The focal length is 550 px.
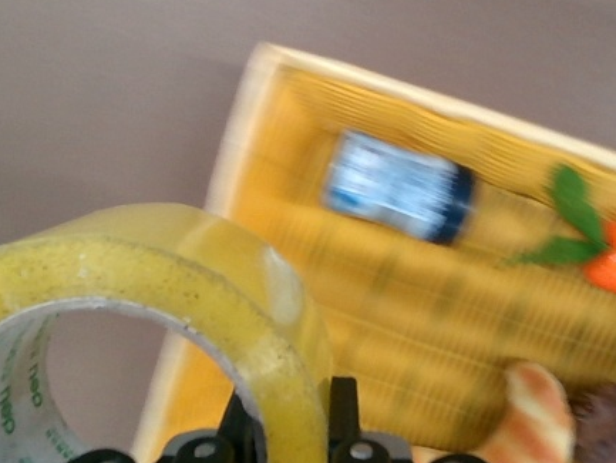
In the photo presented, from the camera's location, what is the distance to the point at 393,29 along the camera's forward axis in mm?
330

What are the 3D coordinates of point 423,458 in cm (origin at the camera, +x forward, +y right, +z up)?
(35.8, 7.5, -14.7)

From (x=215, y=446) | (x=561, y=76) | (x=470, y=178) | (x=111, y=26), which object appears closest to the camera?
(x=215, y=446)

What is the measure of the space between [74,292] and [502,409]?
1.039 feet

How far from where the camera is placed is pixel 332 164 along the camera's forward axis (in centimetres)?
34.3

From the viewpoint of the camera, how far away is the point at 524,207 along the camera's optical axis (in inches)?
13.23

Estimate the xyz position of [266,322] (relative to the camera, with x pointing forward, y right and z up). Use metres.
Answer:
(0.126, -0.009, -0.021)

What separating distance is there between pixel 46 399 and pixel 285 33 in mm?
245

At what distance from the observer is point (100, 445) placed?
0.399 metres

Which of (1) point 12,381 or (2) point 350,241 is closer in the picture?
(1) point 12,381

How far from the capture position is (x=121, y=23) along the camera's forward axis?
345 millimetres

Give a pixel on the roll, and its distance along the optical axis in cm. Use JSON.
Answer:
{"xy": [105, 349], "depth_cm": 38.6}

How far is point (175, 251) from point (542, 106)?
0.280 meters

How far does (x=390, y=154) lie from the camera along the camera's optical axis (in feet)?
0.977

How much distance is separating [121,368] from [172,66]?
0.206 meters

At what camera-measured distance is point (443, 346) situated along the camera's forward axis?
35.9 cm

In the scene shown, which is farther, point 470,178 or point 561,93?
point 561,93

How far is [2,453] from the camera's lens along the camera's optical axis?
0.156 metres
